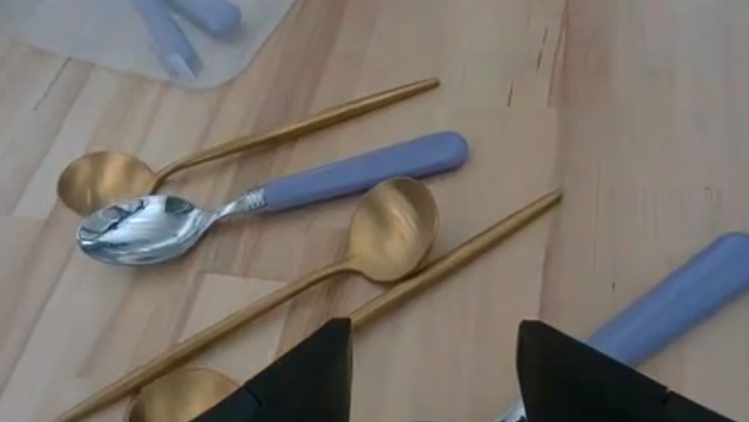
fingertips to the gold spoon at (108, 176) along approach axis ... 14.7 centimetres.
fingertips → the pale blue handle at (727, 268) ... 12.9 centimetres.
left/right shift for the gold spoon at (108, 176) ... Left 13.9 centimetres.
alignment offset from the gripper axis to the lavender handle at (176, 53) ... Left 12.5 centimetres; up 5.7 centimetres.
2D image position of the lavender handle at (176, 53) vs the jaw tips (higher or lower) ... Higher.
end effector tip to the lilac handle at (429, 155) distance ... 13.4 centimetres.
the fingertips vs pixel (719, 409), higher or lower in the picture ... Higher.
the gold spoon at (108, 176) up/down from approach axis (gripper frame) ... Up 0.4 centimetres.
